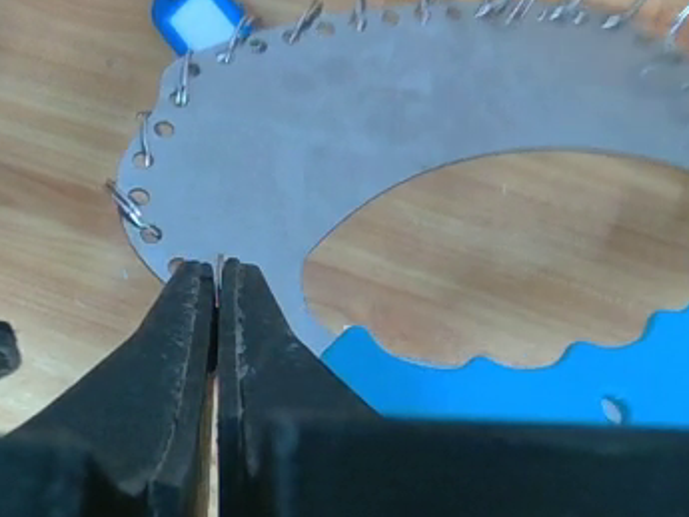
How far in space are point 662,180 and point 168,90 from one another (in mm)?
141

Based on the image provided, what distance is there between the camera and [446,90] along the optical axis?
246 mm

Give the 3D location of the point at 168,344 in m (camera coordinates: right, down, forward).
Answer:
(-0.021, 0.010, 0.102)

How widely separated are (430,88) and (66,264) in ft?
0.40

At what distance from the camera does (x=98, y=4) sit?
25.3 centimetres

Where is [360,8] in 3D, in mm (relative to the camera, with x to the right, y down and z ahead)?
(4, -73, 248)

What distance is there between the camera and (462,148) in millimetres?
248

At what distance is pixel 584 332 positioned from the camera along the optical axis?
252 millimetres

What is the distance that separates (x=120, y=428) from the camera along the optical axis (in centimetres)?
7.8

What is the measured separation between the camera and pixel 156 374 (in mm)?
92

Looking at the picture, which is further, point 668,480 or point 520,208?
point 520,208

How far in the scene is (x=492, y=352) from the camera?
0.831ft

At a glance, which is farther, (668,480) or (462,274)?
(462,274)

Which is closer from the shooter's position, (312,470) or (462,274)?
(312,470)

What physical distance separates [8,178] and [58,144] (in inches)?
0.77

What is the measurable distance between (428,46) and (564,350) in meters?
0.09

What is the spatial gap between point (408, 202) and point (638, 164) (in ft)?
0.21

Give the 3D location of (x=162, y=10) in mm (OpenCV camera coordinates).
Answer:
(-54, -74, 245)

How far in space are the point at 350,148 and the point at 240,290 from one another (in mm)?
123

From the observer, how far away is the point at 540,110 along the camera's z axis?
0.25m

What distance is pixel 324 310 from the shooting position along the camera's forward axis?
0.836 feet
